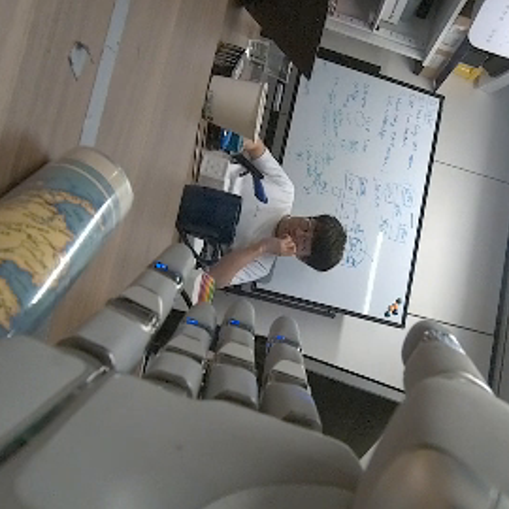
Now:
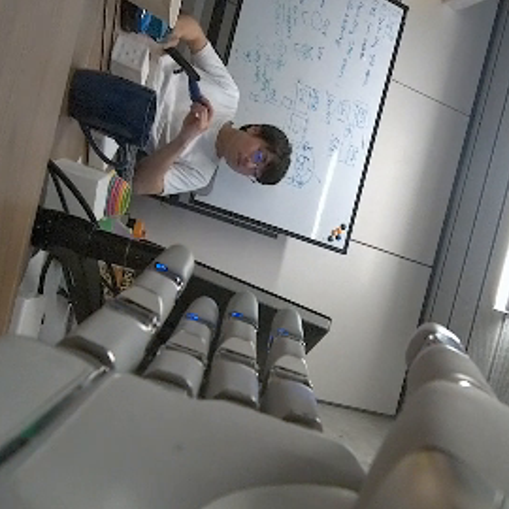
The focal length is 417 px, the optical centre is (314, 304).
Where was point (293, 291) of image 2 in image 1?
[355, 365]
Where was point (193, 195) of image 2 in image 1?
[255, 283]
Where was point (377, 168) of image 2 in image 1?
[428, 243]
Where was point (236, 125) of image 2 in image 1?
[292, 217]
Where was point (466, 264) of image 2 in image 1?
out of view
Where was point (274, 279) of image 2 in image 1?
[334, 355]
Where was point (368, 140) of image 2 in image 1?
[417, 218]
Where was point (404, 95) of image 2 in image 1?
[448, 173]
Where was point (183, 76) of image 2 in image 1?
[249, 178]
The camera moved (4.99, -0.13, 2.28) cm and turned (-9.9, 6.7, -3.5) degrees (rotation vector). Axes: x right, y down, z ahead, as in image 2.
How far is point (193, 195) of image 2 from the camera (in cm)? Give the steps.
Same point in image 1: (255, 283)
Lens distortion: small, but non-square pixels can throw off triangulation
Depth by eye ≈ 190.1 cm
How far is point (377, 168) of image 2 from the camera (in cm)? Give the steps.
Same point in image 1: (428, 243)
Lens distortion: small, but non-square pixels can throw off triangulation
Depth by eye ≈ 239.4 cm
